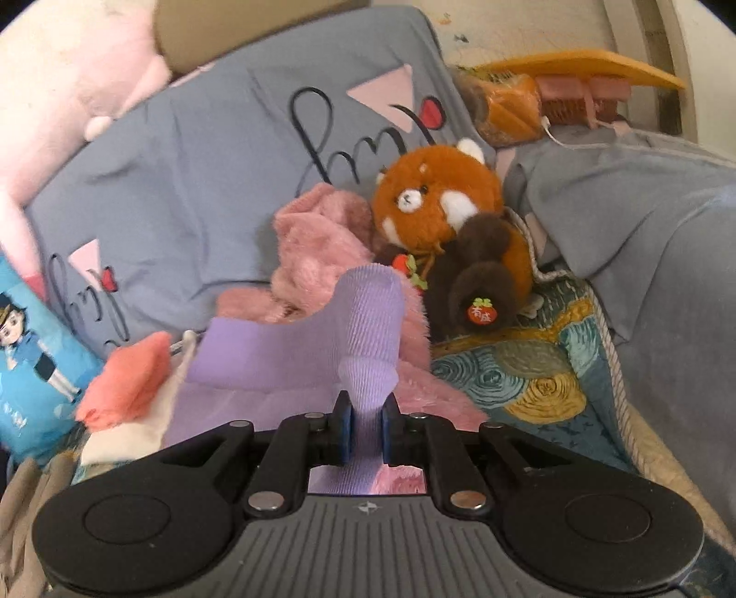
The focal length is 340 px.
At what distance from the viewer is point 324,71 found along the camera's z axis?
39.7cm

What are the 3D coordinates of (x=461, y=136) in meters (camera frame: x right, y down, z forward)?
(0.132, -0.257, 0.414)

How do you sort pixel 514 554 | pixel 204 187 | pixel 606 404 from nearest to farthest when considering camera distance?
pixel 514 554
pixel 606 404
pixel 204 187

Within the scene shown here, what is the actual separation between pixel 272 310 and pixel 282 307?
0.013 m

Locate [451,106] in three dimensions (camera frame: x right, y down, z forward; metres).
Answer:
(0.119, -0.303, 0.405)

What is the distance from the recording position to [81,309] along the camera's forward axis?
0.514m

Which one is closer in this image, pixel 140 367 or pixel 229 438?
pixel 229 438

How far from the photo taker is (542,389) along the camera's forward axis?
28.8 centimetres

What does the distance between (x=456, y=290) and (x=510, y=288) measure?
0.055 metres

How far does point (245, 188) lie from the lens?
17.78 inches

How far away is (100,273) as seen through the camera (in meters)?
0.488

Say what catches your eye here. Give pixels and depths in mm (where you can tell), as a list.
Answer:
- grey pillow (184, 160): 426 mm
- fluffy pink garment (317, 249): 381 mm
- lilac garment (368, 330)
- red panda plush (450, 215): 326 mm

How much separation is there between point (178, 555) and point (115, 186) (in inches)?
24.37

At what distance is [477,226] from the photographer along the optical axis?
0.319m

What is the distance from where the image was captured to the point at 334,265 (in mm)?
369

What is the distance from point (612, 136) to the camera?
0.297 metres

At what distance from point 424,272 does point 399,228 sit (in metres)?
0.056

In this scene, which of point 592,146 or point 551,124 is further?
point 551,124
